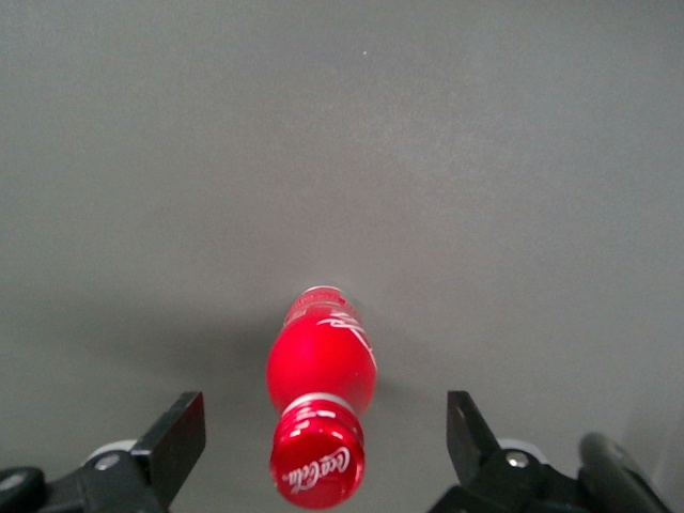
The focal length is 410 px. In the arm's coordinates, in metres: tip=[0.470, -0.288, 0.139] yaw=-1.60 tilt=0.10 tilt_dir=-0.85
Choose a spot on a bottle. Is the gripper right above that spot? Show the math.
Bottle: at (321, 412)
Going straight down, the gripper lands at: (320, 398)
Offset right in the picture ≈ 0.000 m
Offset up in the picture ≈ 0.012 m, ignoring height (the point only appears below the landing spot because of the viewpoint)
Picture right, in the arm's axes = (cos(yaw), sin(yaw)) = (cos(-1.60), sin(-1.60)) = (-0.029, -1.000)
Picture up, in the arm's axes = (-sin(yaw), cos(yaw)) = (1.000, -0.029)
Move = offset right × picture right + offset up × picture up = 0.000 × (-0.029, -1.000) + 0.012 × (1.000, -0.029) = (0.012, 0.000) m
Goal = tip + move = (0.470, -0.288) + (0.012, 0.000) = (0.482, -0.288) m
Distance to move = √(0.012² + 0.000²) = 0.012 m
Lined up (within 0.02 m)? 0.012 < 0.02, so yes
